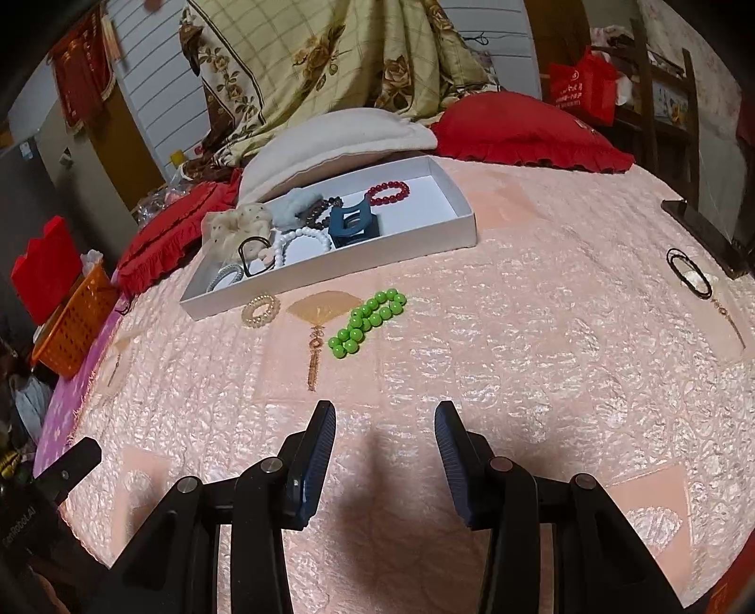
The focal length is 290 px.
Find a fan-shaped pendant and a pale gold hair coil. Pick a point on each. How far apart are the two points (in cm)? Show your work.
Fan-shaped pendant: at (323, 305), depth: about 25.5 cm
Pale gold hair coil: at (261, 310), depth: about 27.8 cm
Gap in the image plane: about 7.1 cm
Depth gap = 27.8 - 25.5 = 2.3 cm
Distance = sqrt(gap in the image plane^2 + depth gap^2) = sqrt(7.1^2 + 2.3^2) = 7.5 cm
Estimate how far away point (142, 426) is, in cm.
22.2
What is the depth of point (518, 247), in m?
0.238
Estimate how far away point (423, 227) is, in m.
0.239
